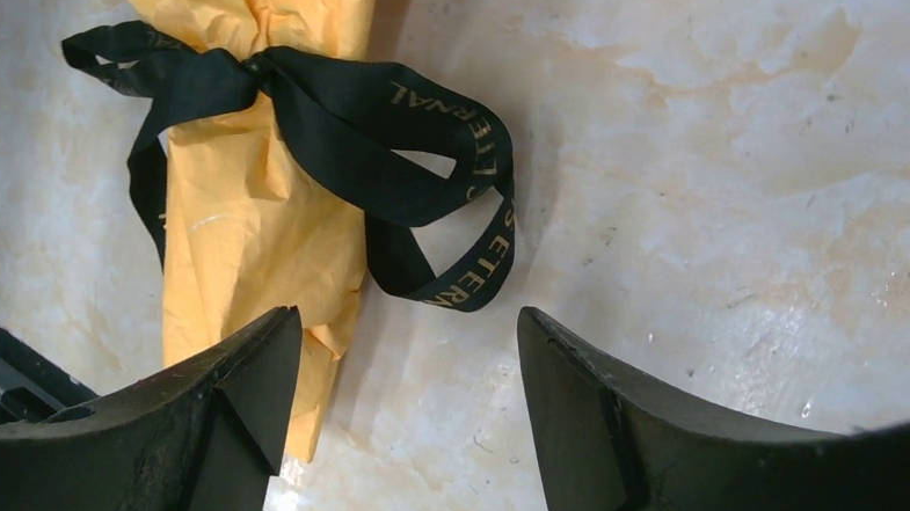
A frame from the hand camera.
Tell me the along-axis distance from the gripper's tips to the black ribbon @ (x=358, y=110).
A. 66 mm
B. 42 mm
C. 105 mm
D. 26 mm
A
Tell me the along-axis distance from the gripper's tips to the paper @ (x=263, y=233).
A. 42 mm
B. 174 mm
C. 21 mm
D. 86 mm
A
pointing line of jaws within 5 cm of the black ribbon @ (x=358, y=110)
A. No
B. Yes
B
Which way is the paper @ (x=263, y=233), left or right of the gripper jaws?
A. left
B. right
A
